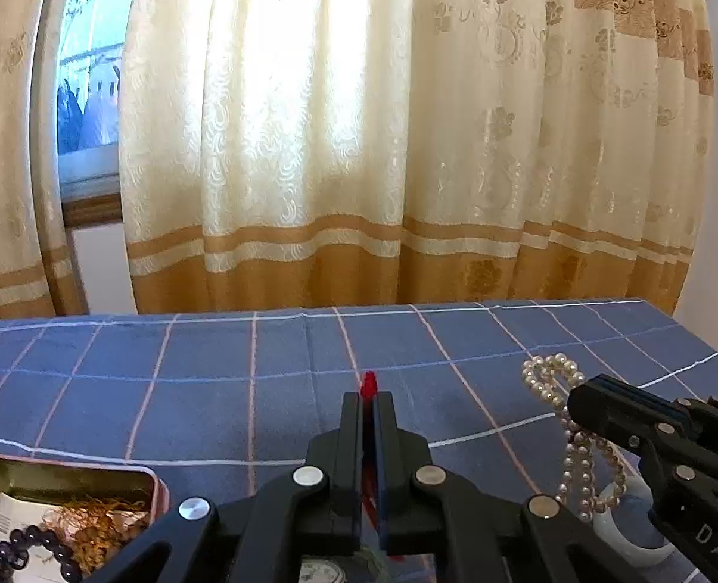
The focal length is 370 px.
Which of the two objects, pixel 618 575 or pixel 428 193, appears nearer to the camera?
pixel 618 575

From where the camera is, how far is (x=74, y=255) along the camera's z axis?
63.4cm

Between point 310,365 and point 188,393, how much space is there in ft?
0.344

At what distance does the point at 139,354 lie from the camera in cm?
29.4

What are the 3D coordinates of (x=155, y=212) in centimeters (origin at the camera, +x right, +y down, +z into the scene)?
(-37.3, -15.0, 59.1)

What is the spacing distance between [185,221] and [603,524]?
2.450ft

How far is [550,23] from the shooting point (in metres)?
0.615

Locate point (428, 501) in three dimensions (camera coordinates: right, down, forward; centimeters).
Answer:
(1.5, 4.5, 6.9)

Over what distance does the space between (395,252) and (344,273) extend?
120 millimetres

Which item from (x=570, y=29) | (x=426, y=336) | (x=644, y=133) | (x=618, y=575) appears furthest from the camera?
(x=644, y=133)

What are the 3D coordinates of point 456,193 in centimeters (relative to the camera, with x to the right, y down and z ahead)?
(19.7, -20.2, 71.4)

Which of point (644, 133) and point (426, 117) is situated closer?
point (426, 117)

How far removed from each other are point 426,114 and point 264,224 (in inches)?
14.81

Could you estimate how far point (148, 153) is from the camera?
1.768ft

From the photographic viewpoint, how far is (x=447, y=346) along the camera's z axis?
1.127ft

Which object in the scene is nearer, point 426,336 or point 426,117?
point 426,336

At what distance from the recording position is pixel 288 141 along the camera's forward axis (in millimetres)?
587

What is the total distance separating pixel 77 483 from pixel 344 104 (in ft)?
2.236

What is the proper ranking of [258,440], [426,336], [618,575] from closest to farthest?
[618,575]
[258,440]
[426,336]

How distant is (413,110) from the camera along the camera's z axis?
64.0 centimetres

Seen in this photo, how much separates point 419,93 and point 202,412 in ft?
2.135

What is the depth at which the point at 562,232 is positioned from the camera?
2.983ft

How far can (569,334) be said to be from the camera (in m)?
0.376
